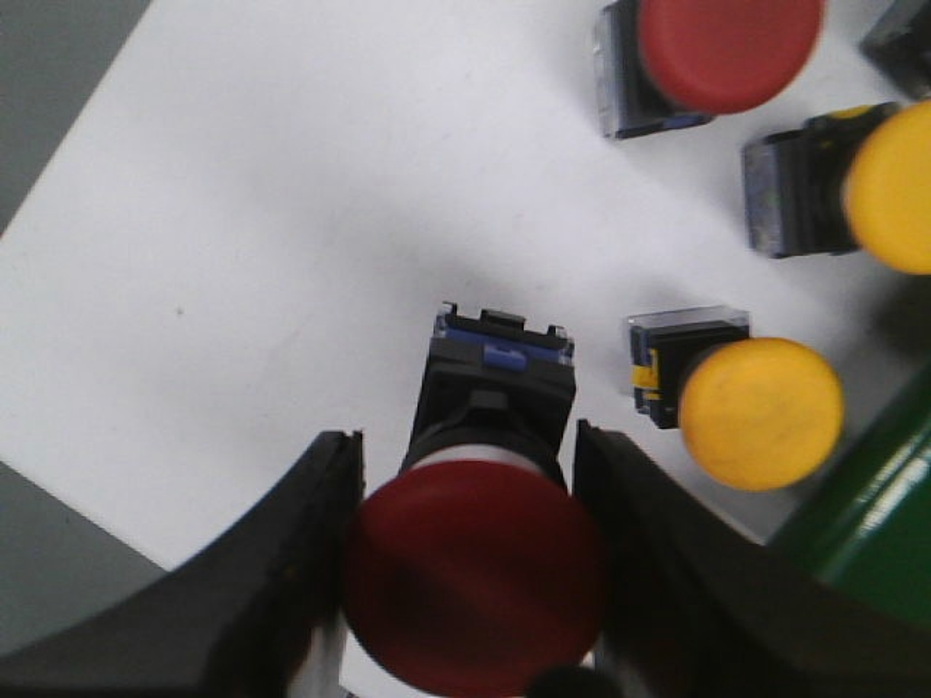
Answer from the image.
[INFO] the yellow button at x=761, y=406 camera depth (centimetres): 17.0
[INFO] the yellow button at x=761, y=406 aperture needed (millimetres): 37
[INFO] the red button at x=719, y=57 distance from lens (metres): 0.154
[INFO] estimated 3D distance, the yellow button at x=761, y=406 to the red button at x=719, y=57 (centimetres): 7.9
